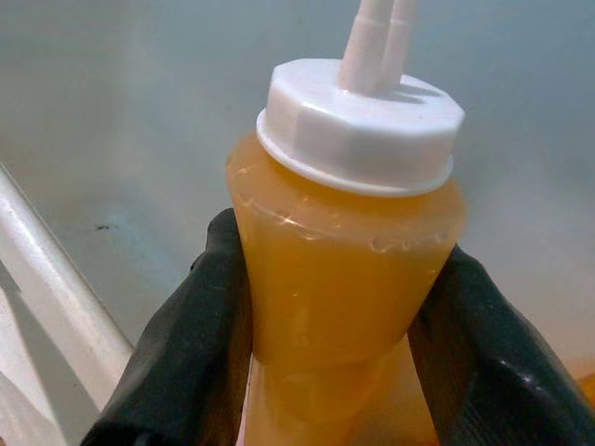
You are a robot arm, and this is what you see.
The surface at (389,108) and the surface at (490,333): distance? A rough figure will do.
Just about 4 centimeters.
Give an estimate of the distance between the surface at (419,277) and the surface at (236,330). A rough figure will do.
The distance is about 3 centimeters.
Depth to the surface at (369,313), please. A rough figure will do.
Depth: 7 centimeters.
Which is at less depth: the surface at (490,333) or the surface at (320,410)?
The surface at (490,333), it seems.
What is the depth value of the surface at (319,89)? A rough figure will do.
Looks like 6 centimeters.
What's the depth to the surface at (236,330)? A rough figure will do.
About 6 centimeters.
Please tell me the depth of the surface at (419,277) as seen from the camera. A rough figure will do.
The surface at (419,277) sits about 7 centimeters away.
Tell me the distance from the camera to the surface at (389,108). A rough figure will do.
6 centimeters from the camera.
